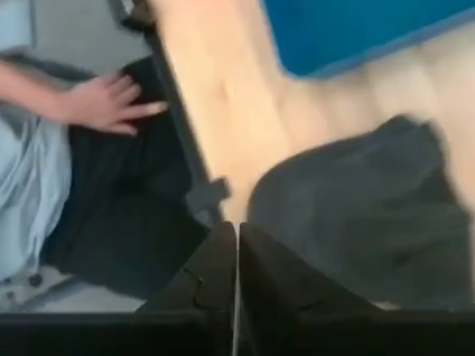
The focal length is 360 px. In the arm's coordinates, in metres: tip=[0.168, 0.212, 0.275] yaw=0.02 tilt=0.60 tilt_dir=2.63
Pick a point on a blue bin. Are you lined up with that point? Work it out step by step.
Blue bin: at (346, 16)
Where the gripper would land, going straight down: (363, 178)
Offset right in the image ≈ -0.022 m
Offset up in the image ≈ 0.158 m
Image right, in the arm's axes = (cos(yaw), sin(yaw)) = (cos(0.02), sin(0.02)) = (1.000, 0.020)
Image up, in the arm's axes = (-sin(yaw), cos(yaw)) = (-0.020, 1.000)
Move = offset right × image right + offset up × image up = -0.022 × (1.000, 0.020) + 0.158 × (-0.020, 1.000) = (-0.025, 0.158) m
Target = tip + move = (0.168, 0.212) + (-0.025, 0.158) = (0.143, 0.370) m
Distance to move = √((-0.025)² + 0.158²) = 0.160 m
Lined up (within 0.02 m)? 0.160 ≥ 0.02, so no
